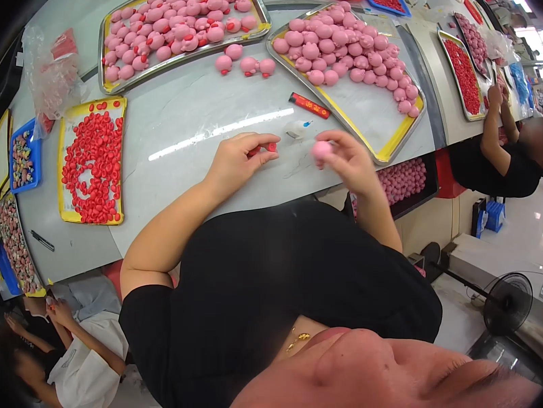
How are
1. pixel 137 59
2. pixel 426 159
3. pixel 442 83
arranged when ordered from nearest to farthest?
pixel 137 59, pixel 442 83, pixel 426 159

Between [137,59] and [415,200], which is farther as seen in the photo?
[415,200]

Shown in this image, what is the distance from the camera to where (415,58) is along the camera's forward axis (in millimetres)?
368

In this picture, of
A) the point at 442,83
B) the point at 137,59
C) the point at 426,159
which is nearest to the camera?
the point at 137,59

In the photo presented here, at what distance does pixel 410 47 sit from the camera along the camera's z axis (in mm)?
358

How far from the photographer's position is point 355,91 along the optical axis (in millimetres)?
353

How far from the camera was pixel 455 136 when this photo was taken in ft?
1.44

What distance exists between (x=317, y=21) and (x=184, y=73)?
0.873 feet

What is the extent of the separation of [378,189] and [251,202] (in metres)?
0.22

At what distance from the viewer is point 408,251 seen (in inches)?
63.60

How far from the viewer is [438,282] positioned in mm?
1558

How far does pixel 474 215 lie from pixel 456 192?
1676mm

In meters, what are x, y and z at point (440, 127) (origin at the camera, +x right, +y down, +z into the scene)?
(0.481, -0.223, 0.420)

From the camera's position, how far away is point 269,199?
14.60 inches

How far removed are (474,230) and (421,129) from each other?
2739 mm

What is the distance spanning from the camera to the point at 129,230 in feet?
1.12

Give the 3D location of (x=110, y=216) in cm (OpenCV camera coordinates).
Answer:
(-32.1, 2.5, 32.0)

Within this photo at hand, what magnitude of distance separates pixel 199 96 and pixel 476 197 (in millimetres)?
2877

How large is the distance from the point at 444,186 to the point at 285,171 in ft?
3.62

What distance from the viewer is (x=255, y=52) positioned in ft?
1.02

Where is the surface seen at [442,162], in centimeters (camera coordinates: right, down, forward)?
(97.2, -23.8, 87.8)

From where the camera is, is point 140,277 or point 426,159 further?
point 426,159
